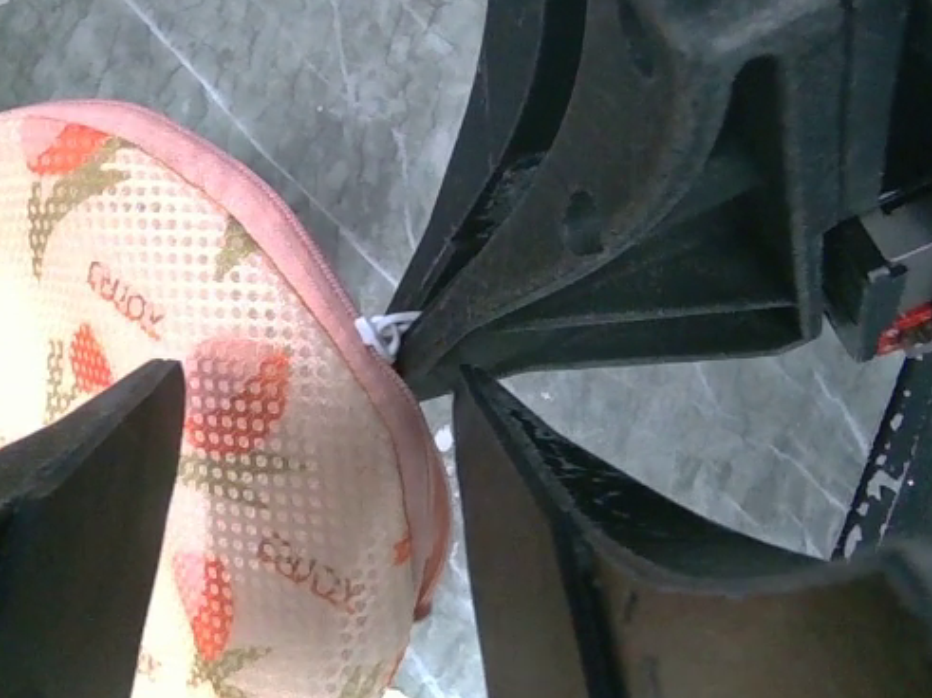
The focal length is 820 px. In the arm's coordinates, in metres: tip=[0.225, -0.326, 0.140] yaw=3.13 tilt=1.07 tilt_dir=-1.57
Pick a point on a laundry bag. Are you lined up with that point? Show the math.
Laundry bag: at (82, 251)
Spot straight below the gripper: (317, 381)
Error right in the image ≈ -0.051 m
Error up in the image ≈ 0.027 m
Image right, in the arm's axes = (cos(yaw), sin(yaw)) = (cos(3.13), sin(3.13)) = (-1.000, 0.012)
Image up, in the arm's axes = (-sin(yaw), cos(yaw)) = (-0.012, -1.000)
Move = error right × image right + error up × image up = -0.051 × (-1.000, 0.012) + 0.027 × (-0.012, -1.000) = (0.051, -0.028) m
Goal = tip + move = (0.225, -0.326) + (0.051, -0.028) = (0.276, -0.354) m
Length of the move = √(0.051² + (-0.028)²) = 0.058 m
Lined up (within 0.02 m)? 0.058 ≥ 0.02, so no
